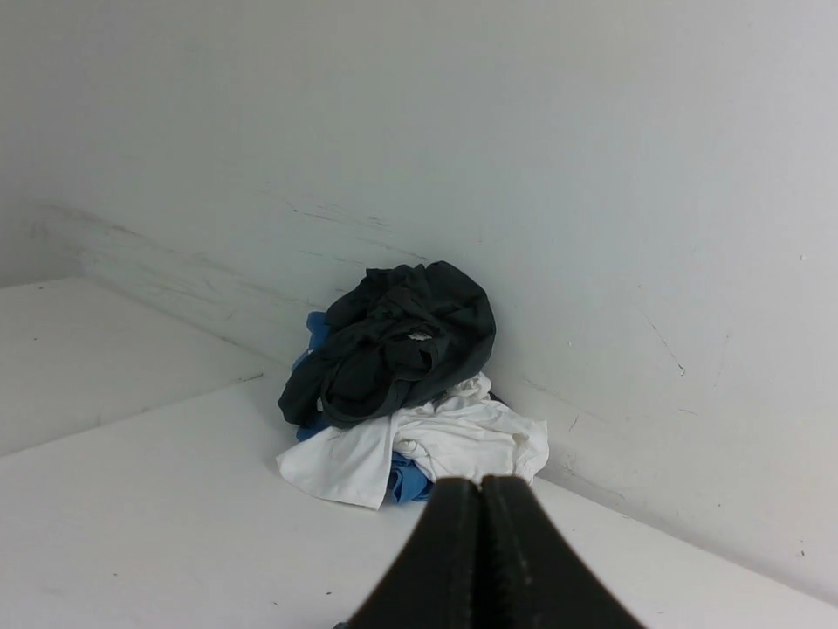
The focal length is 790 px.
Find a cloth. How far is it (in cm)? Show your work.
Pixel: (414, 328)
Edge pixels: (291, 375), (488, 302)
Span in the image = √((488 - 291)² + (375 - 302)²) = 210 px
Actual span ≈ 26.8 cm
Depth = focal length · actual span / span in the image = 790 · 26.8 / 210 = 100.8 cm
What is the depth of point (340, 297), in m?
1.113
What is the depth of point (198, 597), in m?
0.693
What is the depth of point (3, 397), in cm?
103.0
